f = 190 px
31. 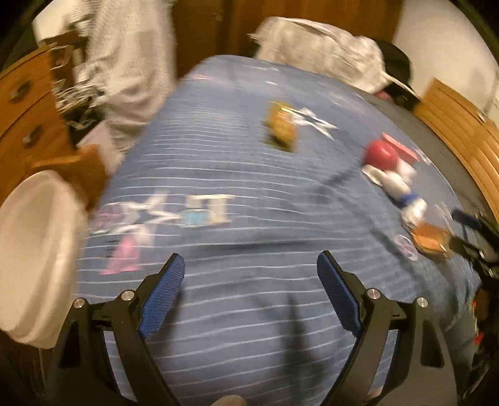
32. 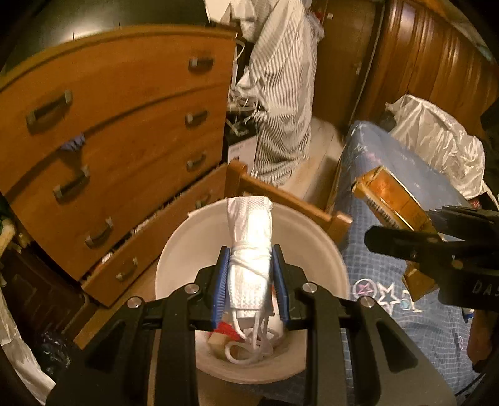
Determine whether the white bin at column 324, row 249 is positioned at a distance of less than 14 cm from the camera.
No
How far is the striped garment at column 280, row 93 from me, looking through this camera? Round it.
From the viewpoint of this photo, the striped garment at column 280, row 93 is 95 cm away.
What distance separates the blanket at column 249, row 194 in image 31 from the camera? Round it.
From where the picture was taken, the blanket at column 249, row 194 in image 31 is about 21 cm away.
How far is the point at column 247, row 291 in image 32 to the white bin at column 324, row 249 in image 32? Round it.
The distance from the point at column 247, row 291 in image 32 to the white bin at column 324, row 249 in image 32 is 19 cm.
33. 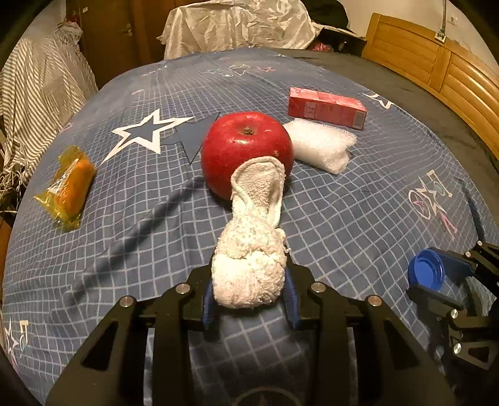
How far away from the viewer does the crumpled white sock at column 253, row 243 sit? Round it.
Looking through the camera, the crumpled white sock at column 253, row 243 is about 9 cm away.
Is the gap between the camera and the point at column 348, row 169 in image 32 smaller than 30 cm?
No
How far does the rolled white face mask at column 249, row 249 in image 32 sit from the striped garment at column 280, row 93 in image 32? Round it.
The 3D distance between the striped garment at column 280, row 93 in image 32 and the rolled white face mask at column 249, row 249 in image 32 comes to 110 cm.
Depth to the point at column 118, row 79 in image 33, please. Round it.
Relative to the camera, the point at column 118, row 79 in image 33 sits at a depth of 54 cm.
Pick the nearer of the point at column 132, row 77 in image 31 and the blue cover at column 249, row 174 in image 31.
In the comparison between the point at column 132, row 77 in image 31 and the blue cover at column 249, row 174 in image 31, the closer to the camera is the blue cover at column 249, row 174 in image 31.
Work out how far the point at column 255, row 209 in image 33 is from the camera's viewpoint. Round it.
The point at column 255, row 209 in image 33 lies at roughly 12 cm from the camera.
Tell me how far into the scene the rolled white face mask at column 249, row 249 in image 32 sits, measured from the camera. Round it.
The photo places the rolled white face mask at column 249, row 249 in image 32 at a depth of 11 cm.
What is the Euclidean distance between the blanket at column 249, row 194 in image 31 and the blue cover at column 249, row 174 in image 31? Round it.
The distance separating the blanket at column 249, row 194 in image 31 and the blue cover at column 249, row 174 in image 31 is roughly 3 cm.
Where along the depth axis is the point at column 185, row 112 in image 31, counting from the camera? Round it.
The range from the camera to the point at column 185, row 112 in image 31 is 31 cm.
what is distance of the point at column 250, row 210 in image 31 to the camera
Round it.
The distance between the lens and the point at column 250, row 210 in image 31 is 19 cm.
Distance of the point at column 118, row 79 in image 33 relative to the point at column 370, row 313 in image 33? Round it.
The estimated distance from the point at column 118, row 79 in image 33 to the point at column 370, row 313 in image 33 is 99 cm.
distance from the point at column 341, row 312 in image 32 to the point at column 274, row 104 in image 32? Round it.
The 3D distance between the point at column 341, row 312 in image 32 and the point at column 274, row 104 in image 32 comes to 108 cm.
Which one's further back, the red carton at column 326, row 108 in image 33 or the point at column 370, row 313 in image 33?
For the red carton at column 326, row 108 in image 33 versus the point at column 370, row 313 in image 33, the deeper object is the red carton at column 326, row 108 in image 33.
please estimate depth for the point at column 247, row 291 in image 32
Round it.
The point at column 247, row 291 in image 32 sits 9 cm from the camera.
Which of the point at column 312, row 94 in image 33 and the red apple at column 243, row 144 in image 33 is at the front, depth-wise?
Between the point at column 312, row 94 in image 33 and the red apple at column 243, row 144 in image 33, the one that comes first in depth is the red apple at column 243, row 144 in image 33.
